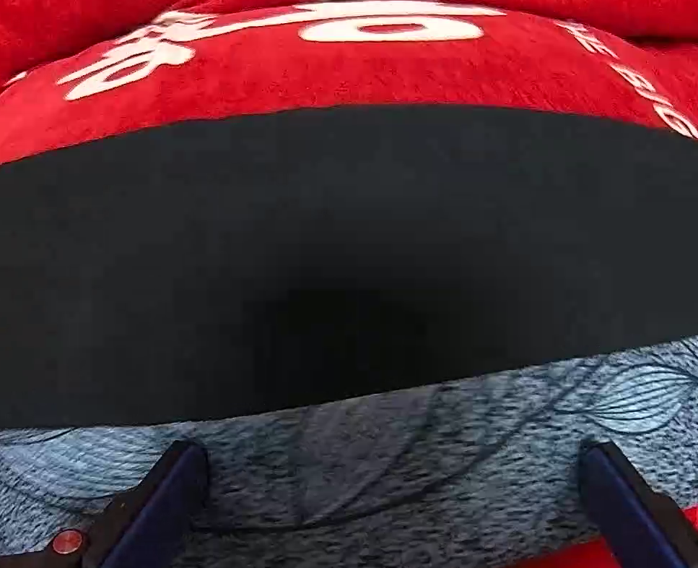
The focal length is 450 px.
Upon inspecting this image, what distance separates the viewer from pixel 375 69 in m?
0.211

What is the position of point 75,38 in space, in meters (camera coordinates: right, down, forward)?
(-0.308, -0.275, 0.371)

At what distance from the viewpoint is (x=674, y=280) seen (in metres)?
0.124

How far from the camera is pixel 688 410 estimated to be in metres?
0.107

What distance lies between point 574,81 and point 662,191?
98mm

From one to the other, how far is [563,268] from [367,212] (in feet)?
0.211

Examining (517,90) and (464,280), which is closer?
(464,280)

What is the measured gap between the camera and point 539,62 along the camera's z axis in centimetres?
22.1

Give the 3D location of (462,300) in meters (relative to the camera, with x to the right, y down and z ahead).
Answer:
(0.032, 0.005, 0.124)

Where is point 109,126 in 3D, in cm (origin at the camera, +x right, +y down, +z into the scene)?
(-13.7, -9.0, 21.6)

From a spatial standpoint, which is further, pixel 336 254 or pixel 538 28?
pixel 538 28

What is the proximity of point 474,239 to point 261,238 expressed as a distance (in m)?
0.066

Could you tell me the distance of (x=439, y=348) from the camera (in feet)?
0.386

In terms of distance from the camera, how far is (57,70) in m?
0.356

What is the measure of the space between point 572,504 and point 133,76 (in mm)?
337

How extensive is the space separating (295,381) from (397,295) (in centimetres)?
3.7

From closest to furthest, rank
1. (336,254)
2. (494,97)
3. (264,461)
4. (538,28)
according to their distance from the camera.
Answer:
(264,461) → (336,254) → (494,97) → (538,28)

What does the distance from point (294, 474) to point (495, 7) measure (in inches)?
14.45

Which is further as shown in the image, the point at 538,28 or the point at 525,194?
the point at 538,28

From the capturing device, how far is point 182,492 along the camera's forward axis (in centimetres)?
9.3

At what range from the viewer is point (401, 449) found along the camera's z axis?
4.28 inches

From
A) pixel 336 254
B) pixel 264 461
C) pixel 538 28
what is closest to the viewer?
pixel 264 461

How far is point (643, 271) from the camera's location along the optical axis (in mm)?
126
